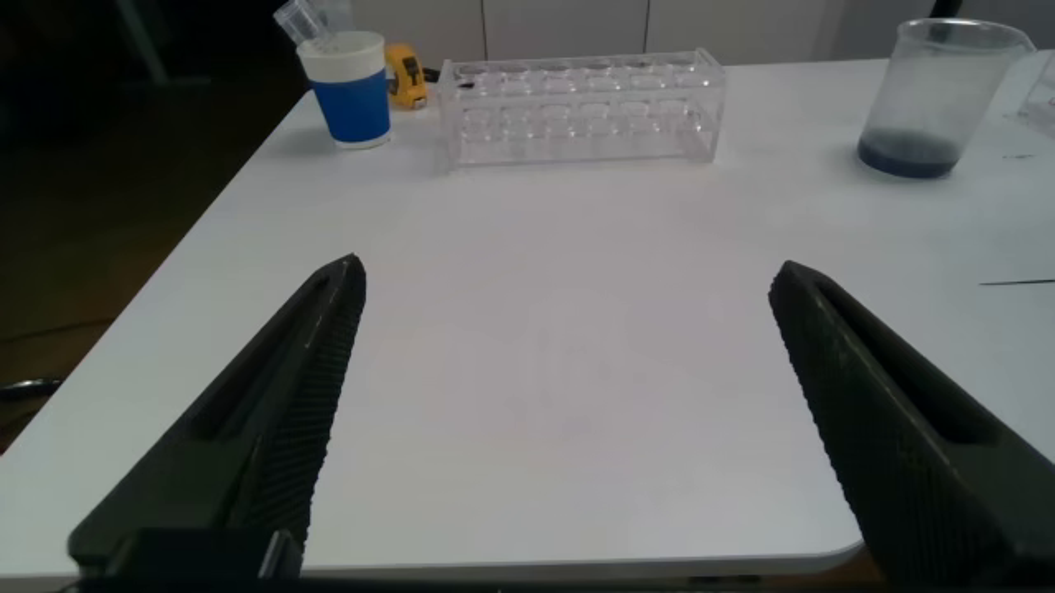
So how long's the blue-banded paper cup @ [342, 65], in centimeters?
10.5 cm
Confirm or deny: the blue-banded paper cup @ [342, 65] is wider than 4 cm.
yes
Looking at this photo, is the blue-banded paper cup @ [342, 65] or the yellow tape measure @ [407, 93] farther from where the picture was taken?
the yellow tape measure
